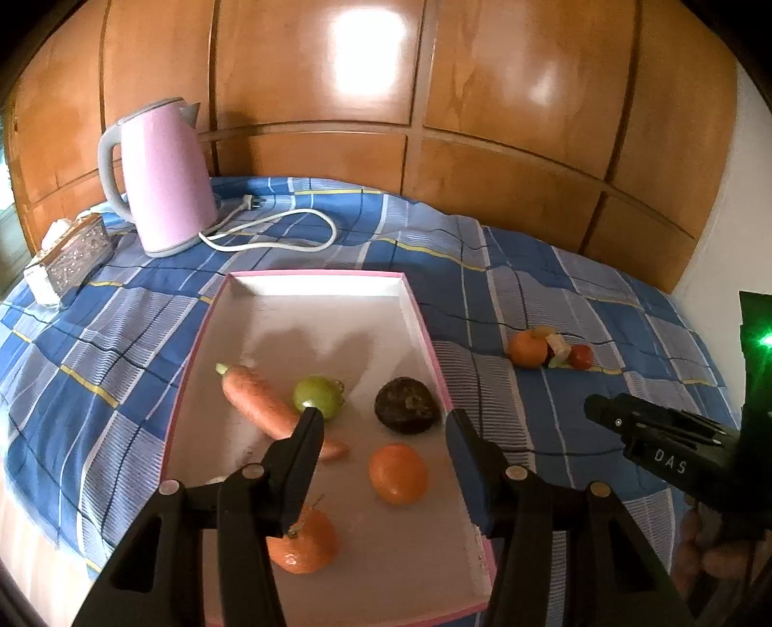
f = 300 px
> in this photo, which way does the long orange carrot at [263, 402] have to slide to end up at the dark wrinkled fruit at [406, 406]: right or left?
right
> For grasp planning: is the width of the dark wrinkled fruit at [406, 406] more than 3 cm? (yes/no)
yes
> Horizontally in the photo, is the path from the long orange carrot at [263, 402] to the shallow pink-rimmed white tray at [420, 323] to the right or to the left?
right
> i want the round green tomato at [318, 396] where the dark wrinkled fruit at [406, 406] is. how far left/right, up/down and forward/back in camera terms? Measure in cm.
5.8 to the right, 0.8 down, 0.7 forward
